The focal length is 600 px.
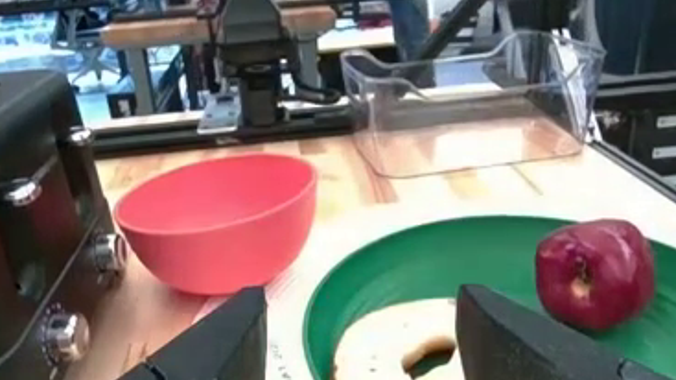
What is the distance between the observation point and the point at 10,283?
11.64 inches

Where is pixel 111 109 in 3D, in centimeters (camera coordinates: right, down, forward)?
(-120.9, -42.6, 312.2)

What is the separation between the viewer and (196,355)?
0.246 feet

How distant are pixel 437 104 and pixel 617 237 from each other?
29.7 cm

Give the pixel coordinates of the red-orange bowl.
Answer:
(218, 218)

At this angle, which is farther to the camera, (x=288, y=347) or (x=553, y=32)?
(x=553, y=32)

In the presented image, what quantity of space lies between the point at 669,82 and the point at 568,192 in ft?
1.200

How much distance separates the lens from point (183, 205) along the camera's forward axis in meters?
0.498

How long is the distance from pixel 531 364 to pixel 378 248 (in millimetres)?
340

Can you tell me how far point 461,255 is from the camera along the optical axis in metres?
0.433

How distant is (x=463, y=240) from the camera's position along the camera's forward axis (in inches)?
17.28

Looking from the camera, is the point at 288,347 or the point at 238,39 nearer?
the point at 288,347

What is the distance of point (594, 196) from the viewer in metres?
0.578

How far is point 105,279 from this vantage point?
0.440 meters

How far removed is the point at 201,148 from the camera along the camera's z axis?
781 mm

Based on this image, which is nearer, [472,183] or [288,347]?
[288,347]

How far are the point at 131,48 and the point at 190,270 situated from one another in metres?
2.169

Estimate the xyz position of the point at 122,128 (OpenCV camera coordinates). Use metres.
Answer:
(-0.305, -0.087, 0.828)
